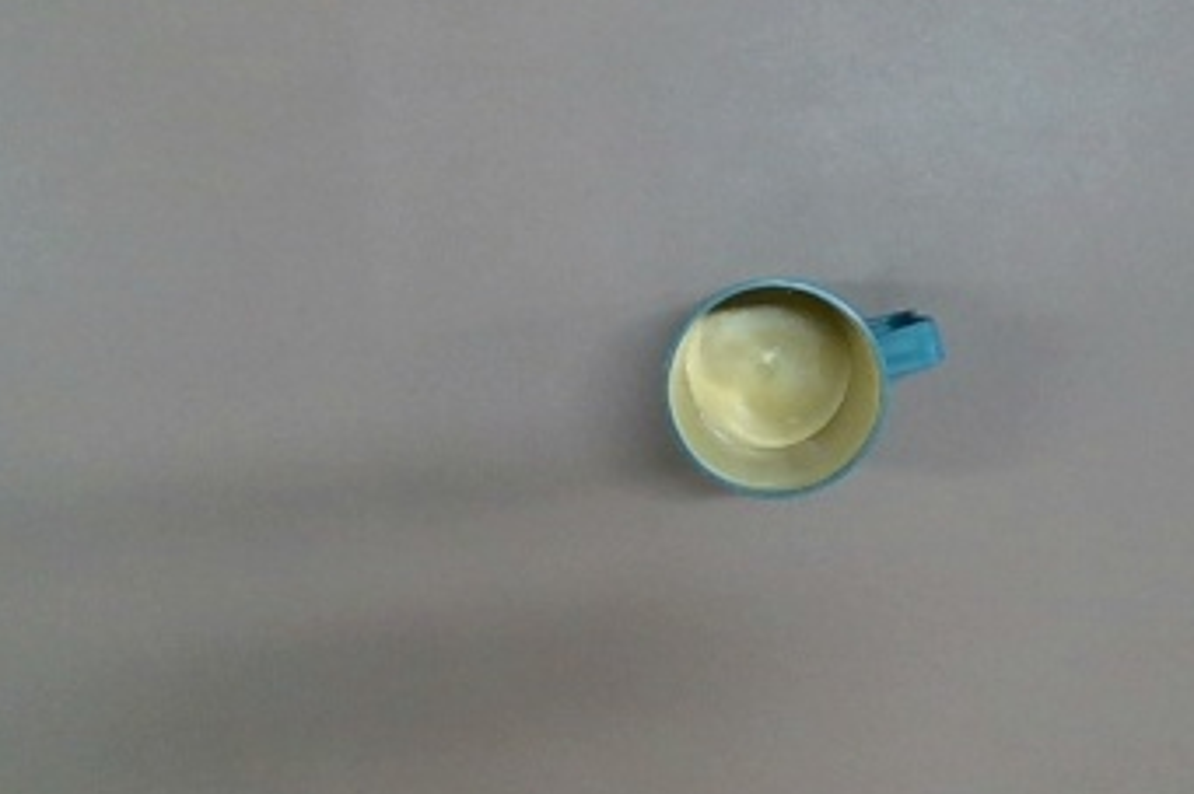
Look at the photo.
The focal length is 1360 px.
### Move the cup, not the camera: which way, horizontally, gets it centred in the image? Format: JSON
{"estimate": "left"}

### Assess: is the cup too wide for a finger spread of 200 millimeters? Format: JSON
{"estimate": false}

